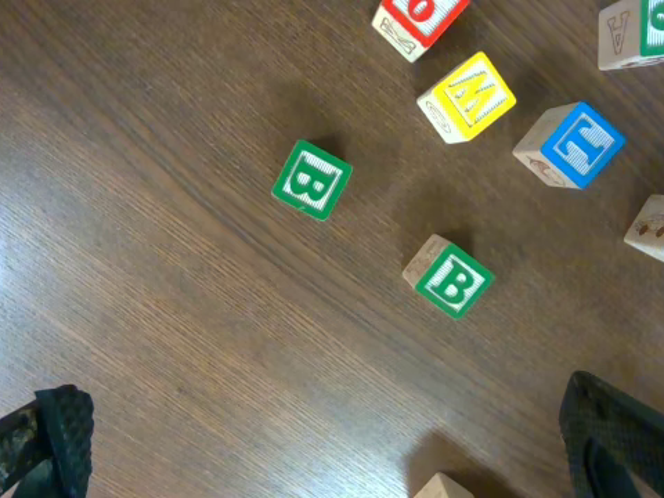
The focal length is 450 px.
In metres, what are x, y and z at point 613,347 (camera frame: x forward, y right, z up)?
(0.272, 0.167, -0.059)

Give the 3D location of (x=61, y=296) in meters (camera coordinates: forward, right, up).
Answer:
(0.251, -0.156, -0.028)

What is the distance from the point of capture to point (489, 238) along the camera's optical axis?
0.257 meters

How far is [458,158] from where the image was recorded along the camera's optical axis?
0.248 m

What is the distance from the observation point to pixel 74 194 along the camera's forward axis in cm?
24.2

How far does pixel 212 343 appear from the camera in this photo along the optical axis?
0.854 ft

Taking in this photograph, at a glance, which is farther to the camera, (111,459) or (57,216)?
(111,459)

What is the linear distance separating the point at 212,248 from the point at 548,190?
0.190 m

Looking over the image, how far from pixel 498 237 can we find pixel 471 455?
137mm

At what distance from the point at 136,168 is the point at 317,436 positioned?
0.622 ft

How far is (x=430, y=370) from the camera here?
27.0 cm

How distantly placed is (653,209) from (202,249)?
0.249 metres

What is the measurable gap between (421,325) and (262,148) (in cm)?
13.5

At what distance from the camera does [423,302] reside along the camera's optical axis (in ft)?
0.859

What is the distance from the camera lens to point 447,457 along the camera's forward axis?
281 mm

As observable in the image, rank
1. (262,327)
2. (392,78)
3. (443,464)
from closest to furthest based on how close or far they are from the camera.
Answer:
(392,78)
(262,327)
(443,464)

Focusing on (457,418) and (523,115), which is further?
(457,418)

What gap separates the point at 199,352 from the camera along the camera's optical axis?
0.261 m

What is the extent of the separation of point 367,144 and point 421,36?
6.0 cm

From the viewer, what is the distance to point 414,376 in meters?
0.270

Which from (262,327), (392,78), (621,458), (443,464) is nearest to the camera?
(621,458)

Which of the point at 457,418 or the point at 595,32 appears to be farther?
the point at 457,418

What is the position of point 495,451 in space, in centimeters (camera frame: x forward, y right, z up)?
(28.1, 10.1, -12.6)
